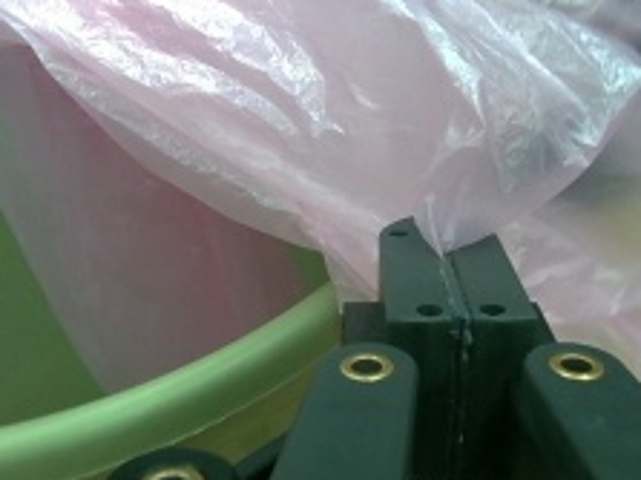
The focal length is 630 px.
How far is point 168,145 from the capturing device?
5.36 inches

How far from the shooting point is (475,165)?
113 mm

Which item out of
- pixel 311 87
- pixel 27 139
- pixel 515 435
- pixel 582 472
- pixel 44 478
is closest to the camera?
pixel 582 472

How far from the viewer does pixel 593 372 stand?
71 millimetres

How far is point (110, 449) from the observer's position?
0.10m

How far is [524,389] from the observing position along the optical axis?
7.4 cm

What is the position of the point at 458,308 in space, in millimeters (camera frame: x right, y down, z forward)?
(20, 10, 86)

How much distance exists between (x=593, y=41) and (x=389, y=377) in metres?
0.09

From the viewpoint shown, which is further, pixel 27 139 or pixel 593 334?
pixel 27 139

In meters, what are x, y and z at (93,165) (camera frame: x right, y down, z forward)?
(-0.064, -0.021, 0.184)

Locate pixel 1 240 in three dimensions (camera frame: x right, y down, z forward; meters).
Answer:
(-0.136, 0.000, 0.282)

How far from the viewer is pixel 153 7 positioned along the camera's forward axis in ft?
0.50

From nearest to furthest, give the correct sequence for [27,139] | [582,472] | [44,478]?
[582,472]
[44,478]
[27,139]

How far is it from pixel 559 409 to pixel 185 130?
99 mm

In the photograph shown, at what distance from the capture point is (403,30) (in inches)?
5.21

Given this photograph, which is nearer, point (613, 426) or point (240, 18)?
point (613, 426)

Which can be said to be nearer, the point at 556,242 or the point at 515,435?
the point at 515,435

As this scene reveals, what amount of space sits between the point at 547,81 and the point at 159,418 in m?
0.09

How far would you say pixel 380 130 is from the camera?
0.425 ft

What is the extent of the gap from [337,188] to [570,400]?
0.07 metres

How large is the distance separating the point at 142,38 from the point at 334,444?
0.381 ft

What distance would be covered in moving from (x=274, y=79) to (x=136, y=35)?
0.04 meters

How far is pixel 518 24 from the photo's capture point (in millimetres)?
129
